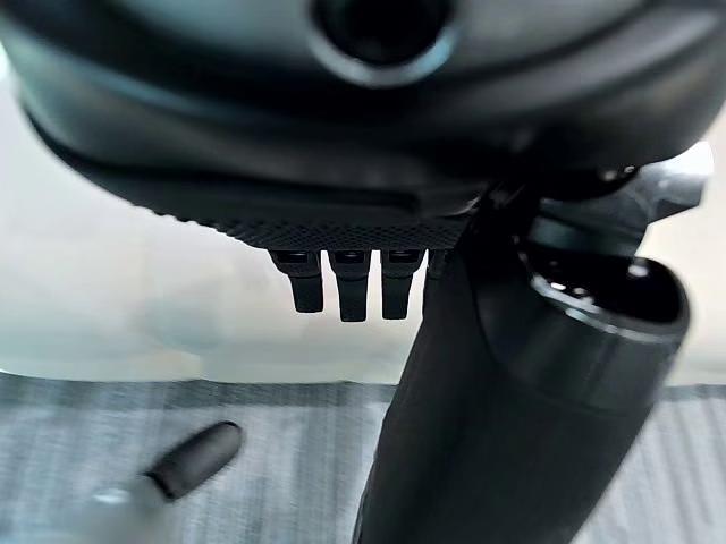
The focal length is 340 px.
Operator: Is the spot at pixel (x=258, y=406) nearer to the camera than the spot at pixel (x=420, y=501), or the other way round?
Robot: spot at pixel (x=420, y=501)
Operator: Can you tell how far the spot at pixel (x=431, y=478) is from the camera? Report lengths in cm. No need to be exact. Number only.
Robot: 7
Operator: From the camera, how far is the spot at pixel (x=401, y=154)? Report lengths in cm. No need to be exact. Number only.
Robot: 5
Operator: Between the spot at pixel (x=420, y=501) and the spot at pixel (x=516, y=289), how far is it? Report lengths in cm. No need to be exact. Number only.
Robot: 5
